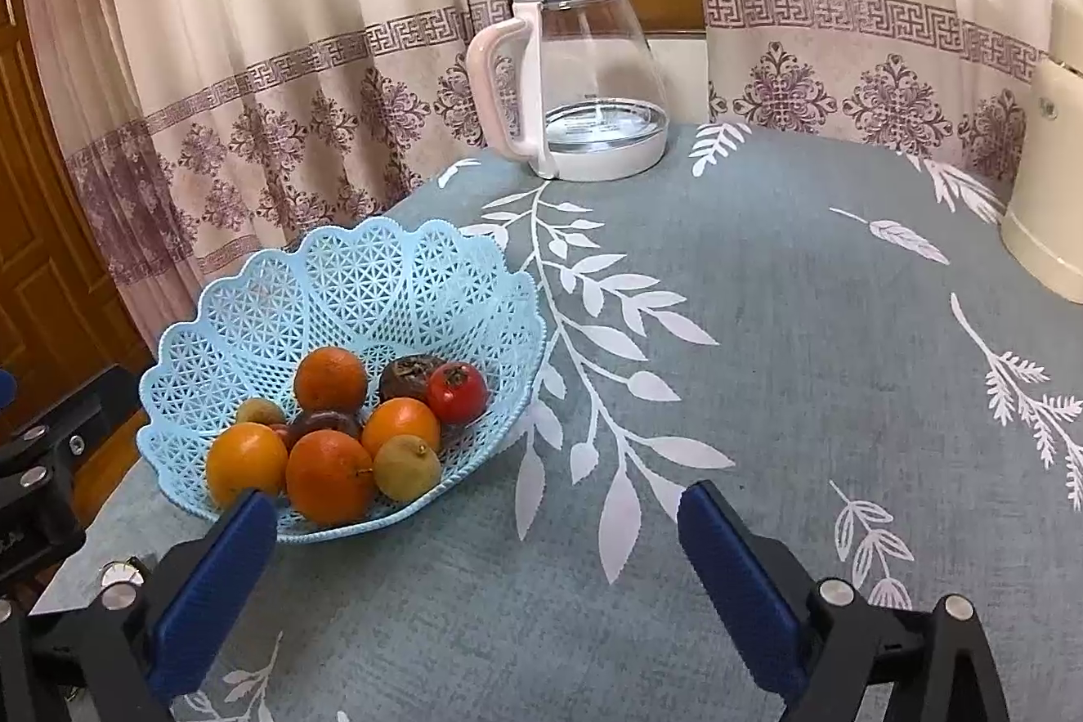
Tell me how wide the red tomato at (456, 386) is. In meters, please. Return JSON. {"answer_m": 0.028}
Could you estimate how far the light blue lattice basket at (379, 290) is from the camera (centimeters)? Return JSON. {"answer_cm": 31.9}
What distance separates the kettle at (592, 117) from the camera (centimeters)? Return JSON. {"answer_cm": 45.6}
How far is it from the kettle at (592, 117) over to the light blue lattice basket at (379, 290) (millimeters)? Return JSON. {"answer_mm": 294}
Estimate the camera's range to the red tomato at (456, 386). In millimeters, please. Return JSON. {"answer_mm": 225}
